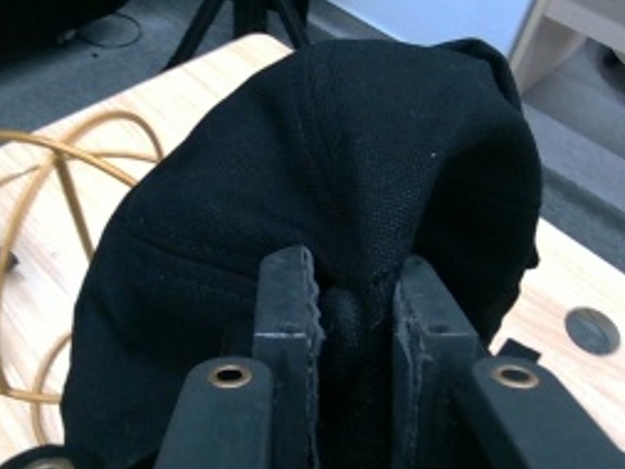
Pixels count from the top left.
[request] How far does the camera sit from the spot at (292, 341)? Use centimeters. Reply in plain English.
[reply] In this image, the depth of the spot at (292, 341) is roughly 7.7 cm.
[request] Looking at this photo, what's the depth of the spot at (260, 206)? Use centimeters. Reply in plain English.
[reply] The distance between the lens and the spot at (260, 206) is 11.6 cm.
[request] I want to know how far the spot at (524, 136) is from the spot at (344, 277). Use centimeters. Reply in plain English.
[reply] The direct distance between the spot at (524, 136) and the spot at (344, 277) works out to 6.4 cm.
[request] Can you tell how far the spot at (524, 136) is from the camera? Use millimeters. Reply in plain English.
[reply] The camera is separated from the spot at (524, 136) by 133 mm.
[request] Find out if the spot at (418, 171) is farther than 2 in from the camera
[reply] Yep
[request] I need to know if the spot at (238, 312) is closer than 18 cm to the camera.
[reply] Yep
